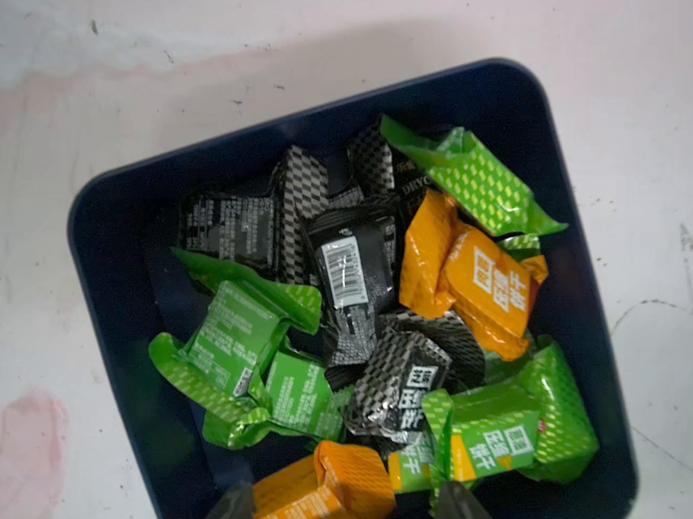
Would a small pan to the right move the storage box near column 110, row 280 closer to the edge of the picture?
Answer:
Yes.
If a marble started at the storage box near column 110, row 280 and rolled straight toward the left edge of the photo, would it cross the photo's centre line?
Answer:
No.
